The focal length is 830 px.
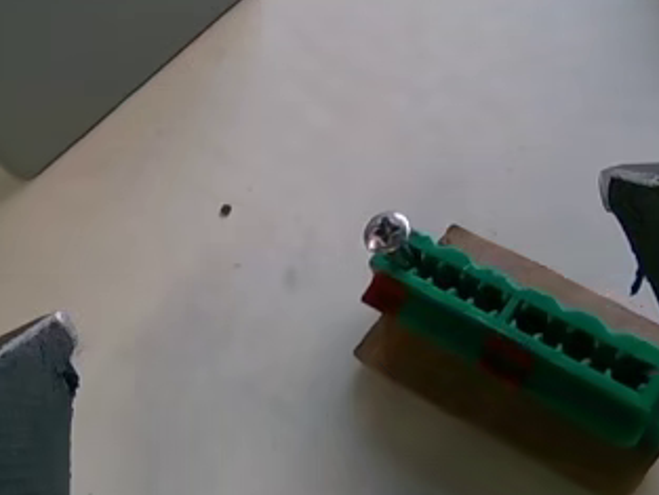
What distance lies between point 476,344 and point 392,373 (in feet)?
0.076

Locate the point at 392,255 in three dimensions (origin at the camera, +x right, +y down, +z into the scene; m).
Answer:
(0.010, 0.001, 0.129)

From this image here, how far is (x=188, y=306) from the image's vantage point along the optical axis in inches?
6.36

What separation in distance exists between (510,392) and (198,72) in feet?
0.333

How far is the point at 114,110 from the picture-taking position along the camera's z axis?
188 mm

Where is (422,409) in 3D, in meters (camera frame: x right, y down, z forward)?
(0.016, 0.027, 0.142)

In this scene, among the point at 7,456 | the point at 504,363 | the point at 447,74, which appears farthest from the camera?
the point at 447,74

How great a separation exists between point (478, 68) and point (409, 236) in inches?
2.22

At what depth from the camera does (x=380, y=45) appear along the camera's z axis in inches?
7.06

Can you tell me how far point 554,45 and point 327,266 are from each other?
6.5 cm

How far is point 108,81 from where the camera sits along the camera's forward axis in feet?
0.596

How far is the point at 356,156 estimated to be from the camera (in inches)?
6.62

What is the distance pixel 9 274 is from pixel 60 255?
0.012 m

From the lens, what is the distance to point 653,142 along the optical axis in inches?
6.12

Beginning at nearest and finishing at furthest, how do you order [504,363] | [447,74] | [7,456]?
1. [7,456]
2. [504,363]
3. [447,74]

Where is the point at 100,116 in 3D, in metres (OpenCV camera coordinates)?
(-0.053, -0.030, 0.187)

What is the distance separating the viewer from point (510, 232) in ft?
0.499

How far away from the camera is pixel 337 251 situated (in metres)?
0.159

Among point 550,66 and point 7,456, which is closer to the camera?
point 7,456

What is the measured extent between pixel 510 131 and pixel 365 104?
0.101ft

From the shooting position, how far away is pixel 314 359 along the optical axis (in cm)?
15.0

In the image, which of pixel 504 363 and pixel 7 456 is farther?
pixel 504 363
